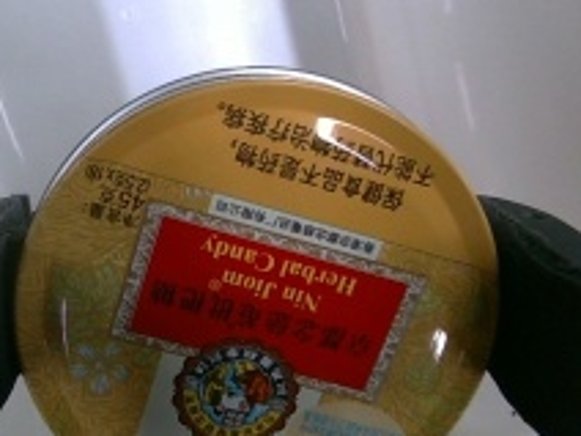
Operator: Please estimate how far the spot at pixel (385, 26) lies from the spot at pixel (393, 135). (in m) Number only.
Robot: 0.157
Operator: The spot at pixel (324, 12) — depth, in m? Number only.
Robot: 0.219
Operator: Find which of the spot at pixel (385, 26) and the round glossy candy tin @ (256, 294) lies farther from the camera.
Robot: spot at pixel (385, 26)
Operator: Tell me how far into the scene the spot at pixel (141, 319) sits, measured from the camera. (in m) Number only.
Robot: 0.082
